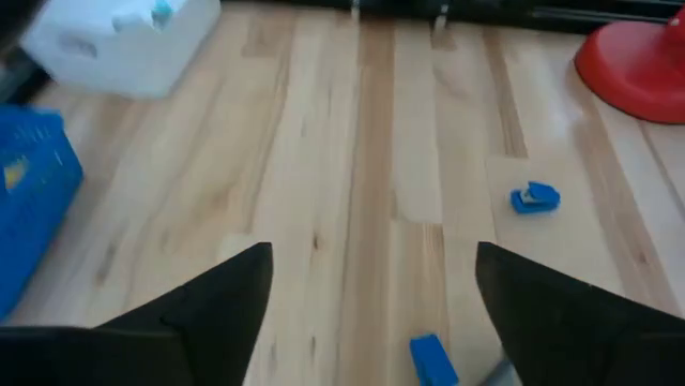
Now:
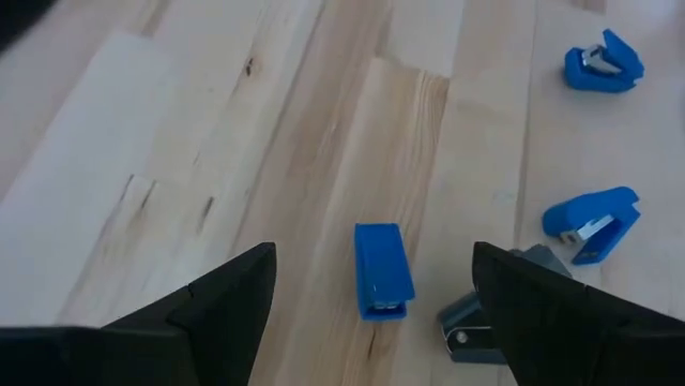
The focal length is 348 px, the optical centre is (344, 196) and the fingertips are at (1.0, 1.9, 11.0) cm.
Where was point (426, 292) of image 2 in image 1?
[463, 374]
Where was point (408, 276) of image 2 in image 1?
[452, 369]
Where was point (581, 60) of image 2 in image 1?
[520, 198]
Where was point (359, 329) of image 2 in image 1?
out of view
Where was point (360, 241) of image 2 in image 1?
[416, 352]
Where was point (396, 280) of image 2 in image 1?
[446, 373]
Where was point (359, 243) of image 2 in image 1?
[415, 354]
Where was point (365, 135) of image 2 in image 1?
[399, 276]
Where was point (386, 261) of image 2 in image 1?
[436, 361]
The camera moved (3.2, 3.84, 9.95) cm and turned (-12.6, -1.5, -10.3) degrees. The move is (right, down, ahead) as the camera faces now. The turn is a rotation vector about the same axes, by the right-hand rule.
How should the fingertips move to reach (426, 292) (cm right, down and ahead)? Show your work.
Same point in image 1: (463, 374)
Lens distortion: small, but there's too little parallax to triangulate reliably
Depth ≈ 15.0 cm
Right of the camera = (x − centre x) × depth ÷ focal length = (426 − 344) × 15.0 ÷ 348 = 3.5 cm
Down from the camera = (y − centre y) × depth ÷ focal length = (292 − 196) × 15.0 ÷ 348 = 4.1 cm
From the fingertips = (right, down, depth) − fingertips = (3.5, 4.1, 15.0) − (1.0, 1.9, 11.0) = (2.5, 2.2, 4.0) cm
Between the fingers? no
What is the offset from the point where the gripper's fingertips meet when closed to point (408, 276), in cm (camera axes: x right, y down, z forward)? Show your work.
Same point in image 1: (452, 369)
Lens distortion: small, but there's too little parallax to triangulate reliably
Depth ≈ 12.5 cm
Right of the camera = (x − centre x) × depth ÷ focal length = (408 − 344) × 12.5 ÷ 348 = 2.3 cm
Down from the camera = (y − centre y) × depth ÷ focal length = (276 − 196) × 12.5 ÷ 348 = 2.9 cm
From the fingertips = (right, down, depth) − fingertips = (2.3, 2.9, 12.5) − (1.0, 1.9, 11.0) = (1.3, 1.0, 1.5) cm
Between the fingers? maybe
